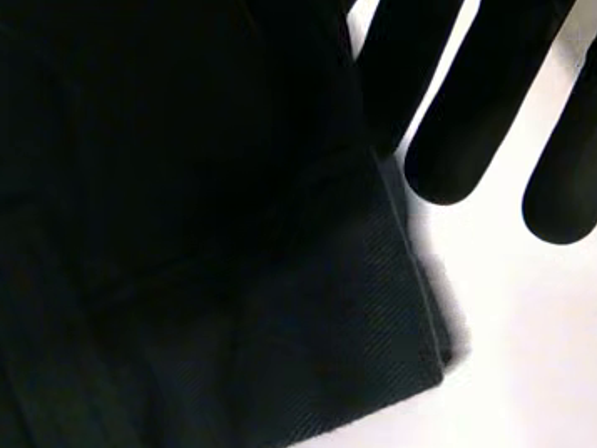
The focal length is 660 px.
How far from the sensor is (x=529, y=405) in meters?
0.350

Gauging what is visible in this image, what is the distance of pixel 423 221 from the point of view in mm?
360

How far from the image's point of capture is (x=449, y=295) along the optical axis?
34.6cm

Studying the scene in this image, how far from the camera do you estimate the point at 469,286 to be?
0.361 meters

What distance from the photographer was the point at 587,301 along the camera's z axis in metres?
0.453

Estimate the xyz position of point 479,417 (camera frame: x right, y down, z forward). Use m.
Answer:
(0.089, 0.095, 0.318)

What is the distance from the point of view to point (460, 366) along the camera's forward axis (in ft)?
1.074

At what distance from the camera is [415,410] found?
29.3cm

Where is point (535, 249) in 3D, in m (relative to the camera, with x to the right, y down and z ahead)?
(0.160, 0.017, 0.432)

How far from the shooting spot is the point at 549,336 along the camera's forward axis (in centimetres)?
39.5

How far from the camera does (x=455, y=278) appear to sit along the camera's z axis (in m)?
0.356
